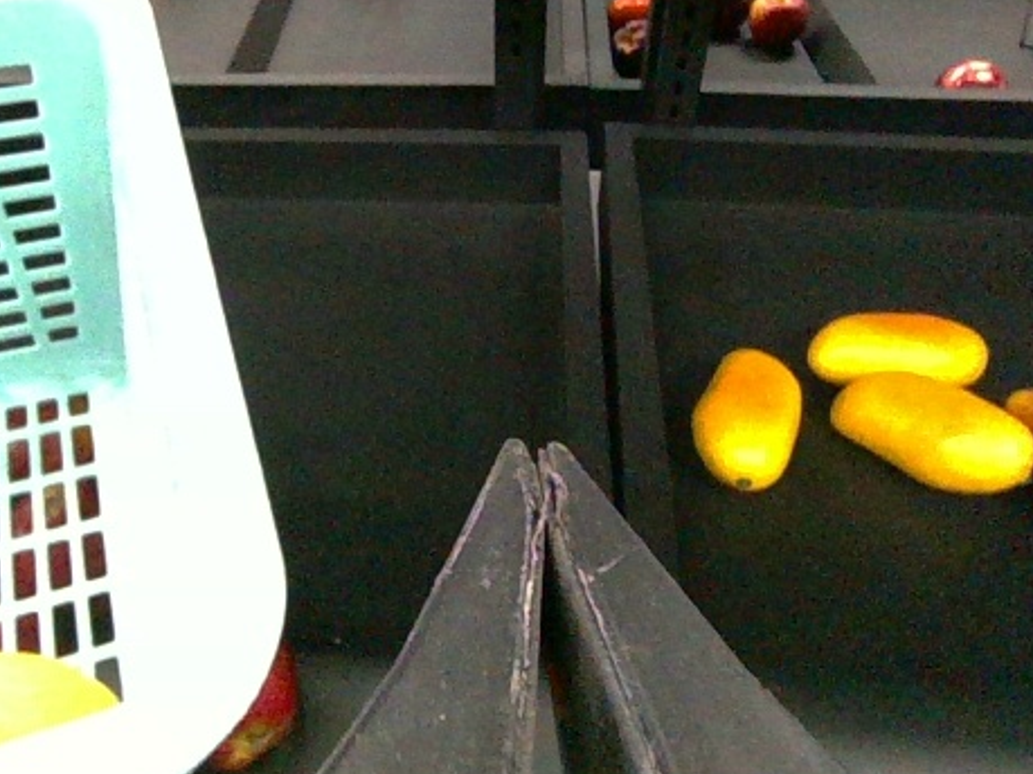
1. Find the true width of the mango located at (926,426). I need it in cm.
Around 6.8 cm, I'd say.
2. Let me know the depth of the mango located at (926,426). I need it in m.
Maybe 0.573 m.
